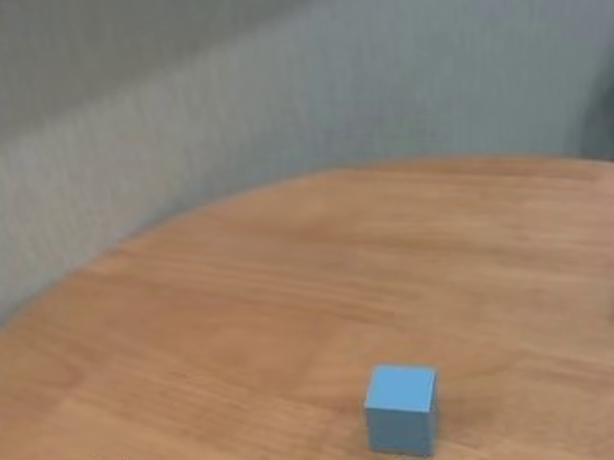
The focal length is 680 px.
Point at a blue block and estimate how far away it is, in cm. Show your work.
Position in the image: (398, 408)
Edges: (398, 452), (403, 367)
Size in the image = √((403 − 398)² + (452 − 367)²) = 85 px
Physical size ≈ 4.0 cm
Distance from the camera = focal length × physical size / size in the image = 680 × 4.0 / 85 = 32.0 cm
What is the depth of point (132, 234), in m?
0.58
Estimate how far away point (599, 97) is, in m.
1.14
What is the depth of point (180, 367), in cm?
41.8
